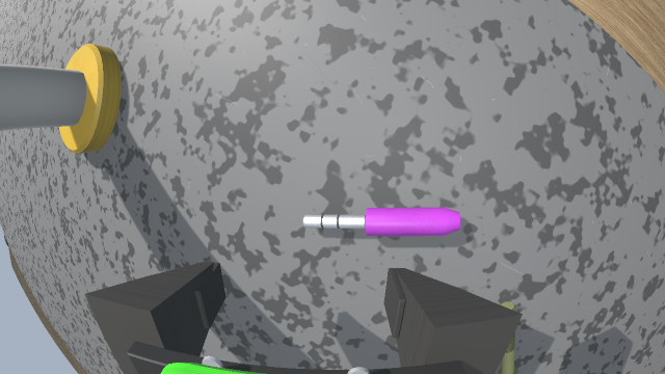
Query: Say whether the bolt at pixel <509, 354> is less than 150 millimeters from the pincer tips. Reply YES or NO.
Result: YES
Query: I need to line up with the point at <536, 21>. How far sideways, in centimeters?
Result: 11.0 centimeters right
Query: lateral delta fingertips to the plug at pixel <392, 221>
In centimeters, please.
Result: 3.7 centimeters right
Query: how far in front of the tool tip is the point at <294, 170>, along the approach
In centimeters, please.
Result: 4.5 centimeters
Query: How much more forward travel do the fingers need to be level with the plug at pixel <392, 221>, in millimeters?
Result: 19 millimeters
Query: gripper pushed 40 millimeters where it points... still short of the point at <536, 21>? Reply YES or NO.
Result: NO
